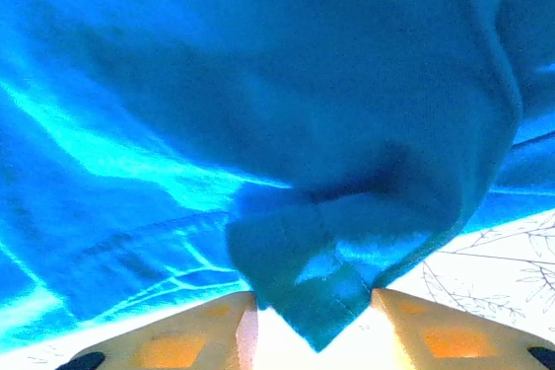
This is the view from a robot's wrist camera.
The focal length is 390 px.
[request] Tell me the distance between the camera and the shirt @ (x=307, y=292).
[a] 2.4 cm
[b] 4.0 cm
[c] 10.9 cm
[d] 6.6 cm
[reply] [c] 10.9 cm
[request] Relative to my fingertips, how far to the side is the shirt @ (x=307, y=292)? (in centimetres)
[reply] Left 0.2 cm
